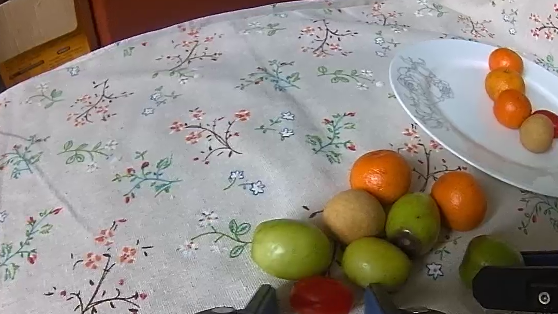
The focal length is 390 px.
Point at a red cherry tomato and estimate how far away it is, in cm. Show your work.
Pixel: (321, 299)
Edge pixels: (289, 298), (352, 298)
Span in pixels = 352 − 289 = 63 px
Real span ≈ 2.7 cm
Distance = focal length × real span ÷ span in pixels = 390 × 2.7 ÷ 63 = 16.7 cm
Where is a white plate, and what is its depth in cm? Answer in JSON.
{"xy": [436, 77], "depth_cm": 30.1}
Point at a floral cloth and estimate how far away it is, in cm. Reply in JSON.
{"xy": [117, 185], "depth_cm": 20.5}
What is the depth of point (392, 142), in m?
0.249
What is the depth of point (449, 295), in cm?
17.7
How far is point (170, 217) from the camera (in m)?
0.195
